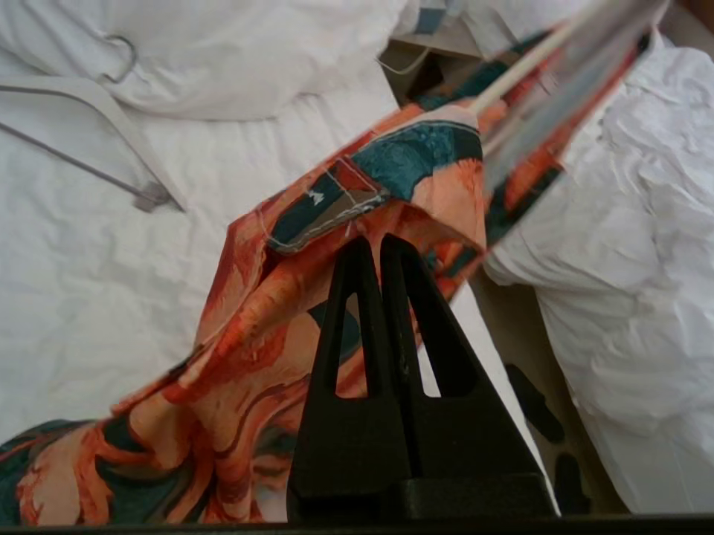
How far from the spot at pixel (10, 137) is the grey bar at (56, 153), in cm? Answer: 7 centimeters
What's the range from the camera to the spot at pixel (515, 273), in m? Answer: 1.36 meters
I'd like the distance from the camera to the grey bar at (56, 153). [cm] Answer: 76 centimeters
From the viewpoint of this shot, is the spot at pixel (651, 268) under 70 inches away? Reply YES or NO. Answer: YES
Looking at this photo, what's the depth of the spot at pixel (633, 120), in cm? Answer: 130 centimeters
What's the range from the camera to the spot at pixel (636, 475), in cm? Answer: 112 centimeters
